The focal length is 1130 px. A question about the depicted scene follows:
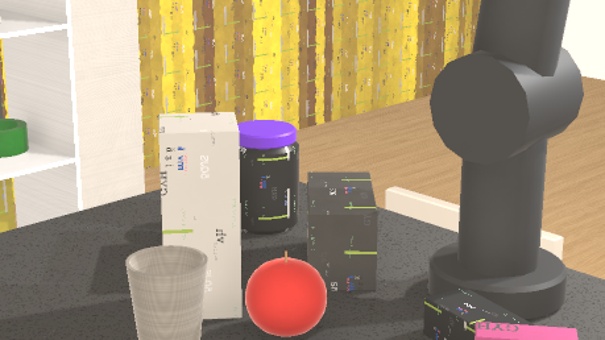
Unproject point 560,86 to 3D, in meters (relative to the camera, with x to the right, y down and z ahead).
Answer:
(0.231, -0.075, 1.016)

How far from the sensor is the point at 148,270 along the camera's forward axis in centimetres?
95.7

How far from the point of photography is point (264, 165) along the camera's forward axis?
122.4 cm

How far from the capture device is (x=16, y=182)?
2.25 meters

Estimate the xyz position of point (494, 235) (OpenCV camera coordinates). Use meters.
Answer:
(0.177, 0.060, 1.041)

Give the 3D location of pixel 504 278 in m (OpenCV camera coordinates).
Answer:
(0.187, 0.101, 1.048)

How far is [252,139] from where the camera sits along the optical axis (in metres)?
1.22

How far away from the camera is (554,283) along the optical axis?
1045 mm

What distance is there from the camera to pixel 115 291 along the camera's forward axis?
110.2cm

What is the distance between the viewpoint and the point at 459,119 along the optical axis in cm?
101.3

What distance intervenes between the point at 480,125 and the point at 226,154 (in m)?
0.23

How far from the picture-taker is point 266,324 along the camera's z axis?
985mm

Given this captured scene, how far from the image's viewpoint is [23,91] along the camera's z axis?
2160 millimetres
